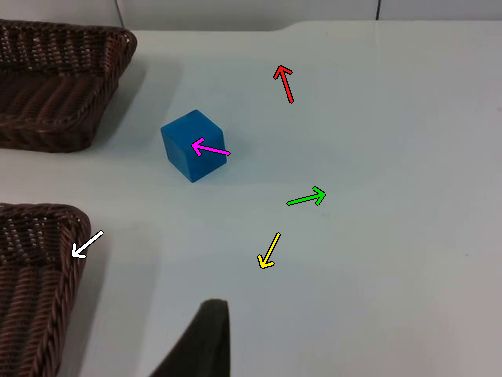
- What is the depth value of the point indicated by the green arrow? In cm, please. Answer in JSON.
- {"answer_cm": 50.5}
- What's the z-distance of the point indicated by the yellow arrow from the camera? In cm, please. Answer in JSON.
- {"answer_cm": 45.2}
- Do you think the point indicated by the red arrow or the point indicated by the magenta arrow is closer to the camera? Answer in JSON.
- {"answer": "point indicated by the magenta arrow"}
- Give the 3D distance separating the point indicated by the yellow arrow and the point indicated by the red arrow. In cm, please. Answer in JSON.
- {"answer_cm": 32.2}
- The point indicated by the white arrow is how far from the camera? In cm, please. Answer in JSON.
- {"answer_cm": 39.1}
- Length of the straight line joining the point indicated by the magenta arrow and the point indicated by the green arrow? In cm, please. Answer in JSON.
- {"answer_cm": 14.6}
